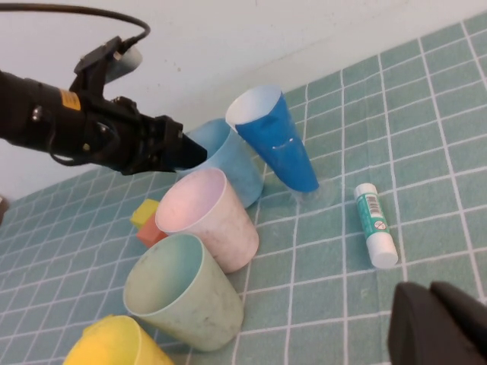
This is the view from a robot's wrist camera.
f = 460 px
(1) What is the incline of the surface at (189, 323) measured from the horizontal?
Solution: 84 deg
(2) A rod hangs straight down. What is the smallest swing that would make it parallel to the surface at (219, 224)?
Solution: 7 deg
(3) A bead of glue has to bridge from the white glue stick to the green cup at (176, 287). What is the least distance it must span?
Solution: 11.1 centimeters
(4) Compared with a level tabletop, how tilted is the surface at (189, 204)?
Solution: 58 deg
